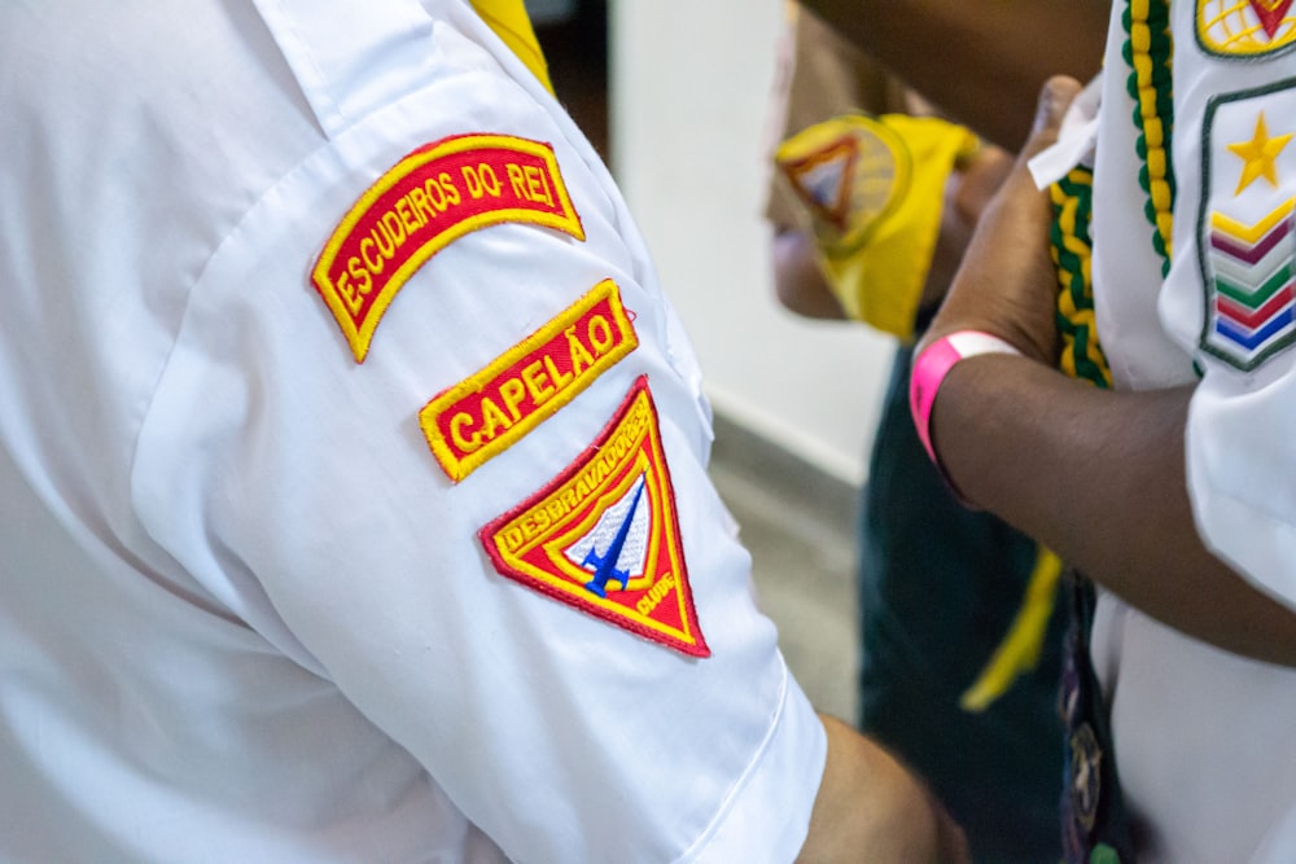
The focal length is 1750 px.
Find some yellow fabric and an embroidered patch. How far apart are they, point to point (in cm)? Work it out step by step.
Yellow fabric: at (875, 205), depth ≈ 98.5 cm
Embroidered patch: at (608, 535), depth ≈ 59.0 cm
Offset across the image ≈ 21.6 cm
Depth offset = 98.5 - 59.0 = 39.5 cm
Distance = sqrt(offset across the image^2 + depth offset^2) = sqrt(21.6^2 + 39.5^2) = 45.0 cm
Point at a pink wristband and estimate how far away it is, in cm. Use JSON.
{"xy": [937, 372], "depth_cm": 75.5}
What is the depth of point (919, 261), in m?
0.990
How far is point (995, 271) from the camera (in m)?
0.760
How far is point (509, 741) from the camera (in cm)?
58.3
